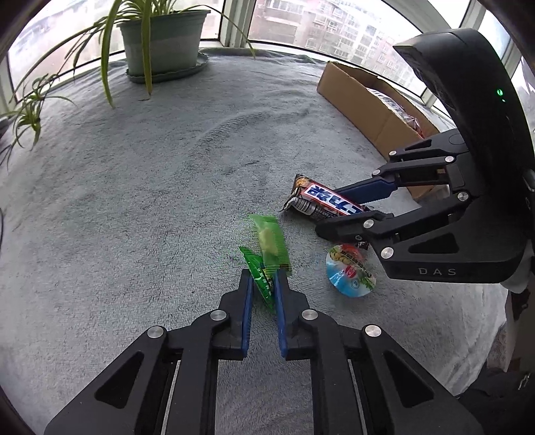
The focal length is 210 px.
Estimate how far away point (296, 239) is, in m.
0.15
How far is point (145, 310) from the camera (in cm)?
10.3
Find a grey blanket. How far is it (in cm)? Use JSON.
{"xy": [127, 209], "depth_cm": 13.2}
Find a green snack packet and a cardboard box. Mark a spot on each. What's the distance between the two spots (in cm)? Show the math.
Green snack packet: at (276, 257), depth ≈ 13.1 cm
Cardboard box: at (342, 85), depth ≈ 24.1 cm
Difference in the image plane ≈ 25.2 cm
Depth difference = 24.1 - 13.1 = 11.0 cm
Total distance = sqrt(difference in the image plane^2 + depth difference^2) = sqrt(25.2^2 + 11.0^2) = 27.5 cm
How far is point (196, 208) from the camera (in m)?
0.14
